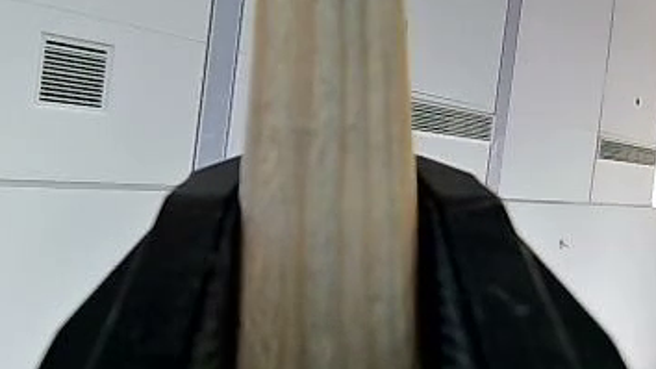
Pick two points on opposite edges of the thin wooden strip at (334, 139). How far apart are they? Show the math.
Actual size ≈ 2.1 cm
Edge pixels: (249, 136), (410, 142)
Size in pixels = sqrt((410 - 249)^2 + (142 - 136)^2) = 161 px
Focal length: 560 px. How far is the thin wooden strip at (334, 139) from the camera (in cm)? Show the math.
Depth = focal length * actual size / size in pixels = 560 * 2.1 / 161 = 7.3 cm
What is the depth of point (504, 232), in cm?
6.8
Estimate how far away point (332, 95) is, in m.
0.075
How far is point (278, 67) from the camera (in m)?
0.077
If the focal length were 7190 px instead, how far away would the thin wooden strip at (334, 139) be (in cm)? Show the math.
Depth = focal length * actual size / size in pixels = 7190 * 2.1 / 161 = 93.8 cm
